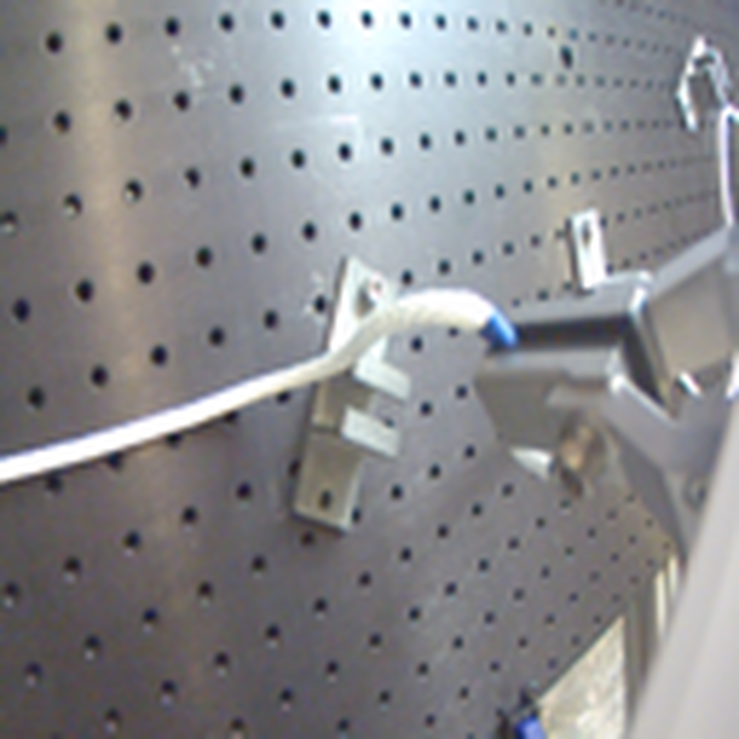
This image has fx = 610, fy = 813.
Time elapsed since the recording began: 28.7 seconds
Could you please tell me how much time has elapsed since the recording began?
28.7 seconds have elapsed since the recording began.

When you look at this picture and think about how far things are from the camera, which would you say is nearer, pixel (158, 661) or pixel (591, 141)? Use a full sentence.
Between pixel (158, 661) and pixel (591, 141), the lens is nearest to pixel (158, 661).

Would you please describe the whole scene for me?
The photo shows a grey metal surface covered in rows of small dark holes, with metal brackets on it. A cable comes in from the left and curves over towards a metal assembly on the right. The image is rather blurry, and a pale, smooth object fills the lower right corner.

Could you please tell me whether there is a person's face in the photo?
No, there is no person's face in the photo.

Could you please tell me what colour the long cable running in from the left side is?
The cable is white.

